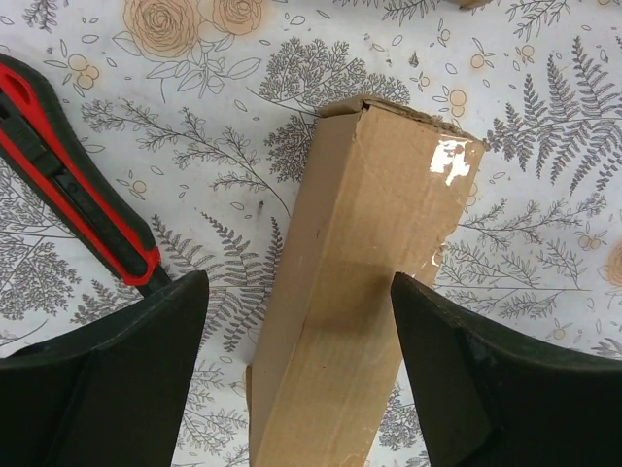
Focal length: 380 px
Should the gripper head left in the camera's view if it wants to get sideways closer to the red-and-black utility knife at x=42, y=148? Yes
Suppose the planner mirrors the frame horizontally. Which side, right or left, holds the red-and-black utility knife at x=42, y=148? Right
